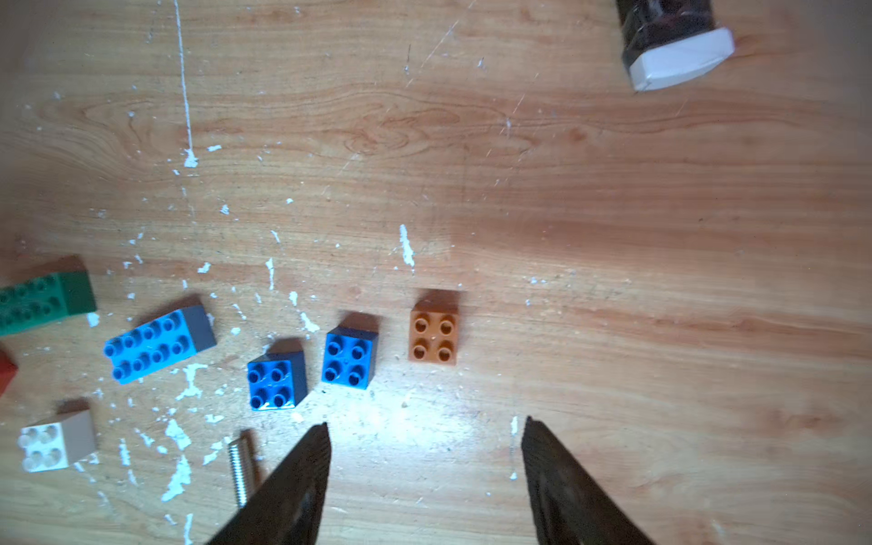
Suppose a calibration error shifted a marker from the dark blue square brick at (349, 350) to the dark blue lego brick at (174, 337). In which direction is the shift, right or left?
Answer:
Left
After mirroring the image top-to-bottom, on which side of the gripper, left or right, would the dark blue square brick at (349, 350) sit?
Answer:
Left
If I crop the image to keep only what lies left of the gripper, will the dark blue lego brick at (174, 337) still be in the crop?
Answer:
Yes
